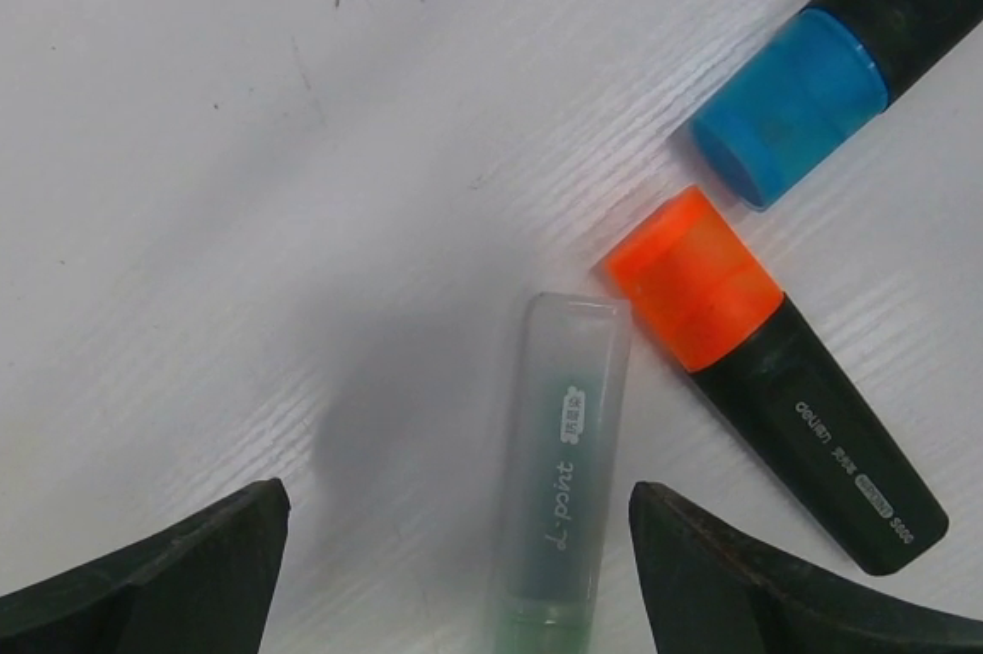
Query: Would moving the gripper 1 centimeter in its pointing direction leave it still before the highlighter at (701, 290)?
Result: Yes
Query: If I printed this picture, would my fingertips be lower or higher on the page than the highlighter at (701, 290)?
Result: Lower
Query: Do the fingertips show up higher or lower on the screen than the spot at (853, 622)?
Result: Higher
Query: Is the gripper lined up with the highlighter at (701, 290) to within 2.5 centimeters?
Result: No
